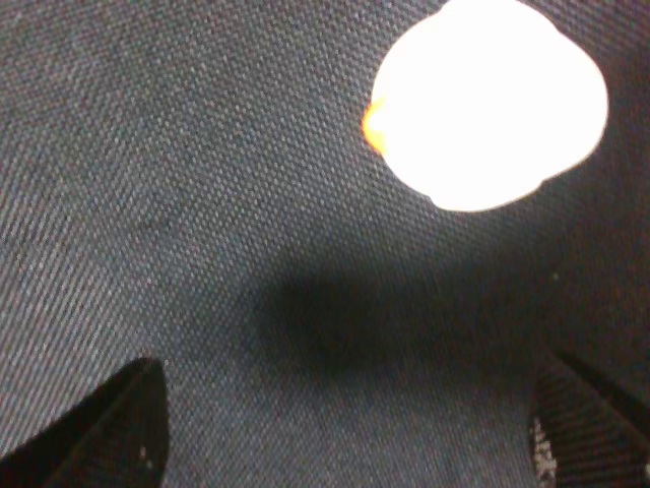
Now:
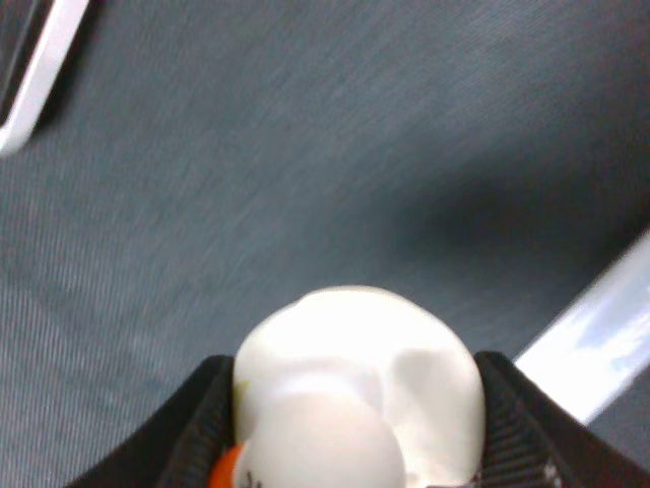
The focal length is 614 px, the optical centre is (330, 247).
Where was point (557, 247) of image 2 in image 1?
out of view
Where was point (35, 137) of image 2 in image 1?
out of view
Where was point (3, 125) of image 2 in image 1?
out of view
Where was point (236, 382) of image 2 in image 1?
moved
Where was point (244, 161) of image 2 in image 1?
out of view
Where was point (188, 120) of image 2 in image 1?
out of view
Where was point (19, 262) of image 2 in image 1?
out of view
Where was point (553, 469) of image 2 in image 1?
on the gripper
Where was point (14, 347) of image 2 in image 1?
out of view
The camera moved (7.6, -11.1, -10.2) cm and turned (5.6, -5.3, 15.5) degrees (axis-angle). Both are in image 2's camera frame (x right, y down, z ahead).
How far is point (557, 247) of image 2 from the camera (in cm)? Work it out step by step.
Match in image 1: out of view, so can't triangulate
Depth ≈ 23.7 cm
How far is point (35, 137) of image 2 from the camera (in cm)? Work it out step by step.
Match in image 1: out of view, so can't triangulate
Depth ≈ 22.1 cm
